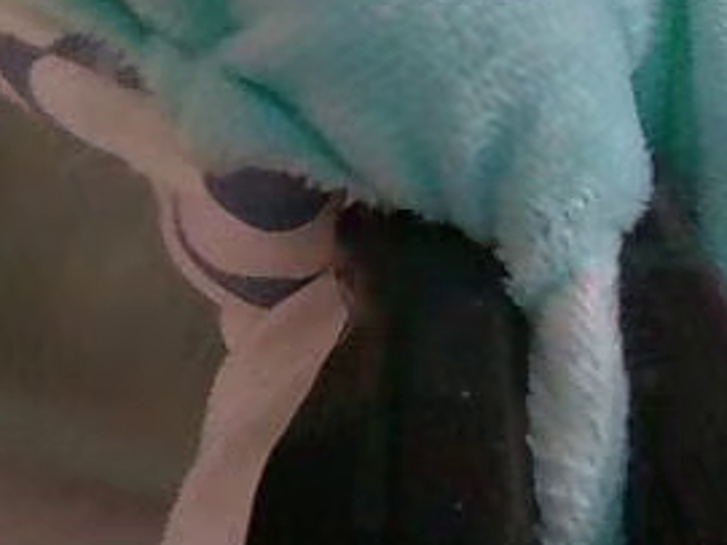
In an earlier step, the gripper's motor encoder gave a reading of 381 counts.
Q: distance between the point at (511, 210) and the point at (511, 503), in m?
0.020 m
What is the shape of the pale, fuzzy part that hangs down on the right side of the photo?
Long and narrow
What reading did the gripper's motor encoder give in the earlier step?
381 counts
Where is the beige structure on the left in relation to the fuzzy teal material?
The beige structure is next to the fuzzy teal material, on its left and partly below it.
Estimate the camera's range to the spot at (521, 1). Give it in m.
0.075 m
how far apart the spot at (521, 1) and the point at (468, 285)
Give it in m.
0.020 m
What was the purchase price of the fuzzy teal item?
The photo cannot show its price.
